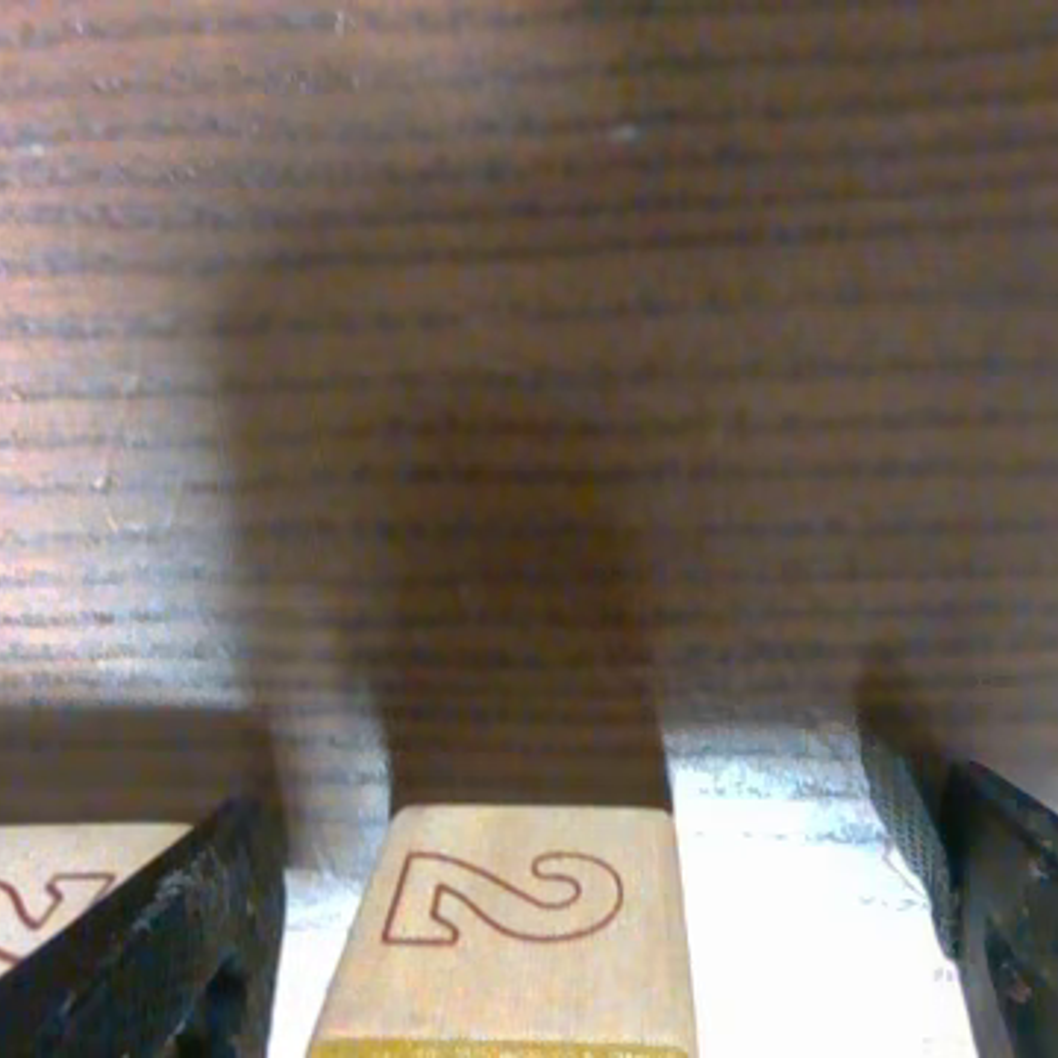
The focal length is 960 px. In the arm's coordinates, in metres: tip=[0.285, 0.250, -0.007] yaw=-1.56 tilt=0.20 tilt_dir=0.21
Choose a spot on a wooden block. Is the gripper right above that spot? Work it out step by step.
Wooden block: at (518, 956)
Spot straight below the gripper: (582, 875)
Offset right in the picture ≈ -0.005 m
Offset up in the picture ≈ 0.004 m
Picture right, in the arm's axes = (cos(yaw), sin(yaw)) = (cos(-1.56), sin(-1.56)) = (0.011, -1.000)
Picture up, in the arm's axes = (-sin(yaw), cos(yaw)) = (1.000, 0.011)
Move = offset right · picture right + offset up · picture up = -0.005 · (0.011, -1.000) + 0.004 · (1.000, 0.011) = (0.004, 0.005) m
Goal = tip + move = (0.285, 0.250) + (0.004, 0.005) = (0.289, 0.255) m
Length of the move = √(0.004² + 0.005²) = 0.006 m
Lined up (within 0.02 m)? 0.006 < 0.02, so yes
